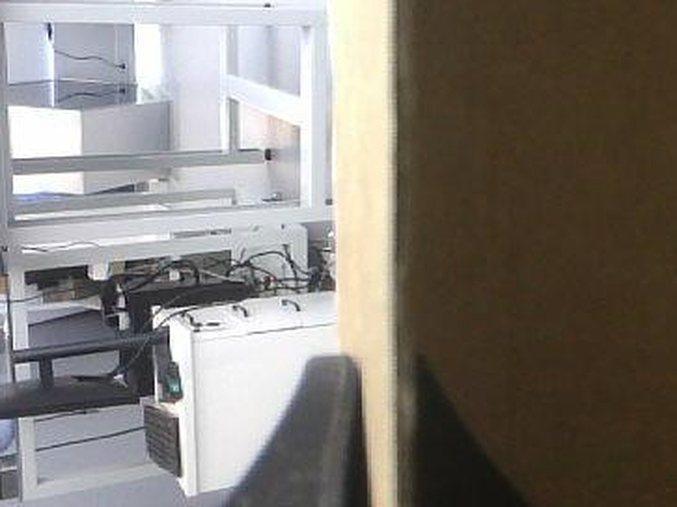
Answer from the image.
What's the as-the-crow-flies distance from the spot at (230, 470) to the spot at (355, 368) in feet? Around 8 feet
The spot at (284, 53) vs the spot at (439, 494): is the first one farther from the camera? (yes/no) Yes
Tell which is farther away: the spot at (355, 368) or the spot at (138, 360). The spot at (138, 360)
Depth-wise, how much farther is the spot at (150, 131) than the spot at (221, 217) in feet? Around 7 feet
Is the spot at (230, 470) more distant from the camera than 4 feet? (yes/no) Yes
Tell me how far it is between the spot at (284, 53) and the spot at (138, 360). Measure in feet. Around 4 feet
